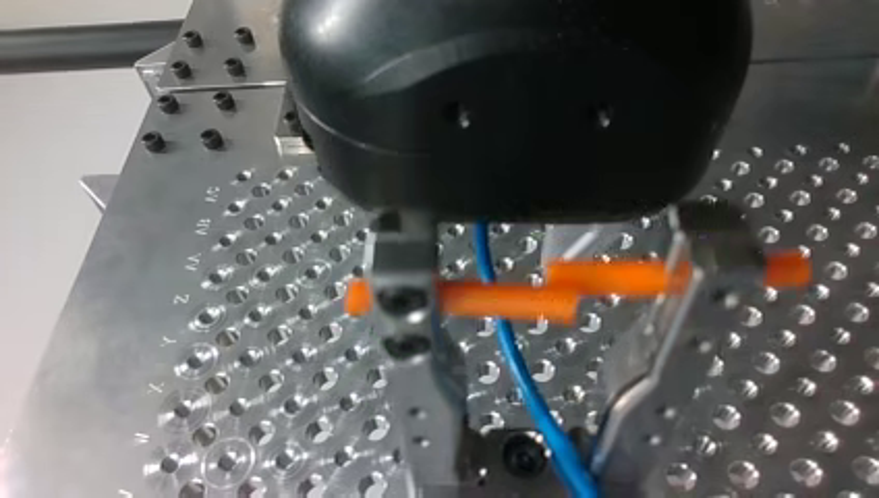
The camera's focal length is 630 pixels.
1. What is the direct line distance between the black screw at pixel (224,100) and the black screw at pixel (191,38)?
About 7.0 centimetres, straight-line.
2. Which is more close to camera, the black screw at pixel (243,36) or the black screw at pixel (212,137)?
Closer: the black screw at pixel (212,137)
